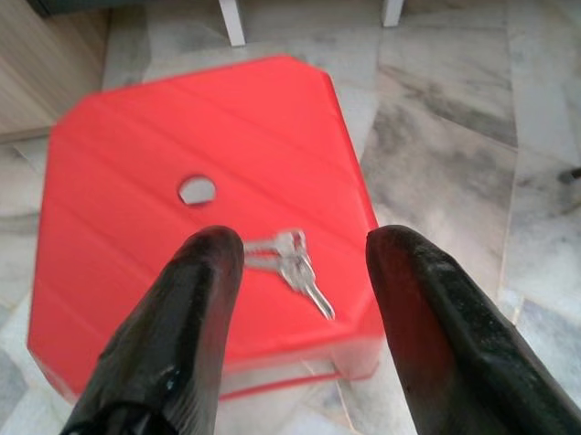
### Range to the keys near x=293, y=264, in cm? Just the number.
26.0

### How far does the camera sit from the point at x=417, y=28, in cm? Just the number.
96.6

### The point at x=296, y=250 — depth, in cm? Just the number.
26.5

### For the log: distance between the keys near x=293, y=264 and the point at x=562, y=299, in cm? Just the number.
66.1

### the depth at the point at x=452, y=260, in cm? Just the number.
7.3

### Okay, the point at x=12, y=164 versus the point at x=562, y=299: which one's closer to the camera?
point at x=562, y=299

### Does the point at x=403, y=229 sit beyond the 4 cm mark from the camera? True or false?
True

